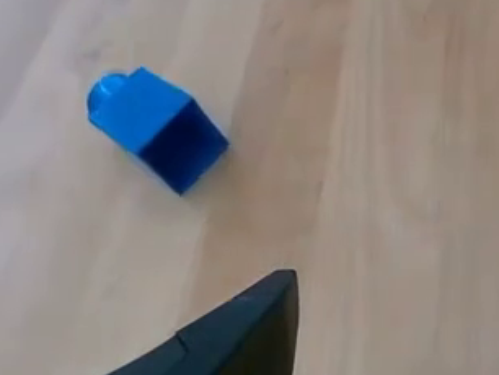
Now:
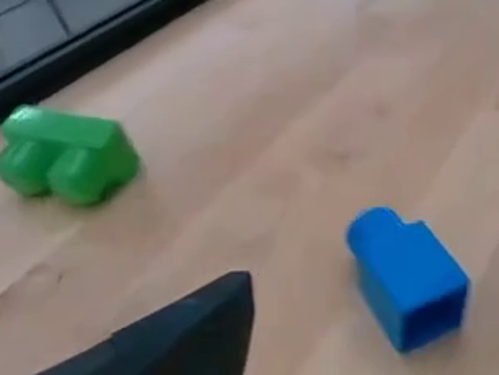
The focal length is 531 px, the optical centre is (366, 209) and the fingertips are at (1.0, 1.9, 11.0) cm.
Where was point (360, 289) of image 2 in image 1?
[131, 160]
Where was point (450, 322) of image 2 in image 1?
[214, 147]
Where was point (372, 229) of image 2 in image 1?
[100, 97]
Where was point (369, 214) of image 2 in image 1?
[96, 86]
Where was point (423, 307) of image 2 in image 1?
[157, 141]
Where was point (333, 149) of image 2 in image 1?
[82, 50]
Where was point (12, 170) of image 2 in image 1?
out of view
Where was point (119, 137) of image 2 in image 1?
out of view
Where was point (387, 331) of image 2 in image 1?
[164, 182]
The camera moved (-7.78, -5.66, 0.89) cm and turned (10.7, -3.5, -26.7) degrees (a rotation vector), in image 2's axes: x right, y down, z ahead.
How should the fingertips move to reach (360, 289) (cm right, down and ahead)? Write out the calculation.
In image 1: (131, 160)
Lens distortion: small
Without the rotation = (131, 160) rotated by (-10.7, 3.5, 26.7) degrees = (194, 167)
Parallax in x = 194 - 360 = -166 px
Pixels from centre = 194 - 366 = -172 px
Depth = (focal length × move right - pixels from centre × move ahead) / parallax = (531 × (-7.78) - (-172) × 0.89) / (-166) = (-4131.18 - (-153.08)) / (-166) = -3978.1 / (-166) = 24.0 cm
Right of the camera = (x - centre x) × depth / focal length = (360 - 366) × 24.0 / 531 = -0.3 cm
Down from the camera = (y - centre y) × depth / focal length = (289 - 209) × 24.0 / 531 = 3.6 cm
From the fingertips = (right, down, depth) - fingertips = (-0.3, 3.6, 24.0) - (1.0, 1.9, 11.0) = (-1.3, 1.7, 13.0) cm
Is that point where the fingertips would close? no
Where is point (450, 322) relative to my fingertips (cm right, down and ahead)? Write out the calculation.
In image 1: (214, 147)
Lens distortion: small
Without the rotation = (214, 147) rotated by (-10.7, 3.5, 26.7) degrees = (270, 191)
Parallax in x = 270 - 450 = -180 px
Pixels from centre = 270 - 366 = -96 px
Depth = (focal length × move right - pixels from centre × move ahead) / parallax = (531 × (-7.78) - (-96) × 0.89) / (-180) = (-4131.18 - (-85.44)) / (-180) = -4045.74 / (-180) = 22.5 cm
Right of the camera = (x - centre x) × depth / focal length = (450 - 366) × 22.5 / 531 = 3.6 cm
Down from the camera = (y - centre y) × depth / focal length = (322 - 209) × 22.5 / 531 = 4.8 cm
From the fingertips = (right, down, depth) - fingertips = (3.6, 4.8, 22.5) - (1.0, 1.9, 11.0) = (2.6, 2.9, 11.5) cm
Is that point where the fingertips would close? no
